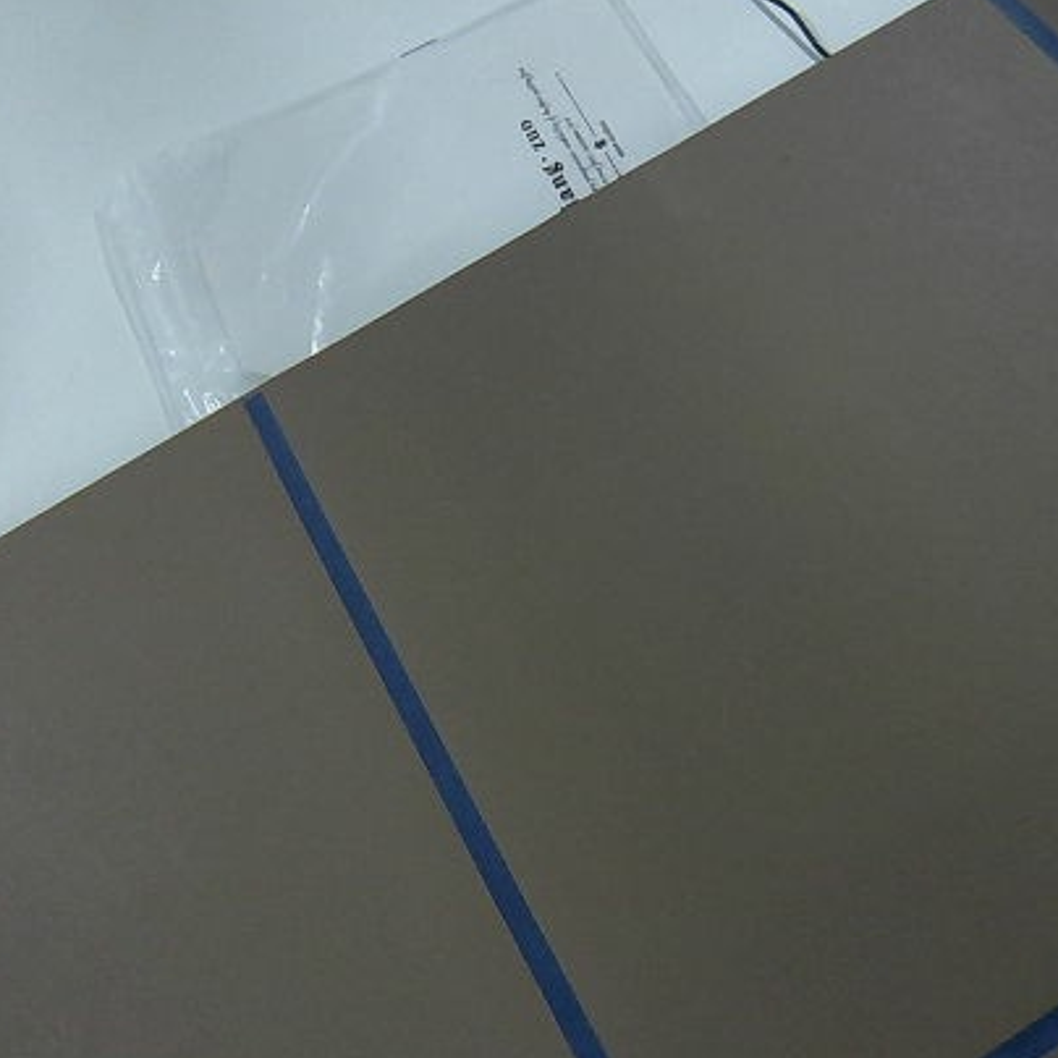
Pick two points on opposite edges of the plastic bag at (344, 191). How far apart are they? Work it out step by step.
Physical span ≈ 35.2 cm
Edges: (129, 316), (635, 24)
Span in pixels = √((635 - 129)² + (316 - 24)²) = 584 px
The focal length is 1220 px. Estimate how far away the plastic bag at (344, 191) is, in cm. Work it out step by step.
Depth = focal length · physical span / span in pixels = 1220 · 35.2 / 584 = 73.5 cm
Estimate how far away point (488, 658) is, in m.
0.489
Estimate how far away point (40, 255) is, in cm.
74.9
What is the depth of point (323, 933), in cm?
45.6
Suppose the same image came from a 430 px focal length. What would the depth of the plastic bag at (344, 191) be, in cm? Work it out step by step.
Depth = focal length · physical span / span in pixels = 430 · 35.2 / 584 = 25.9 cm
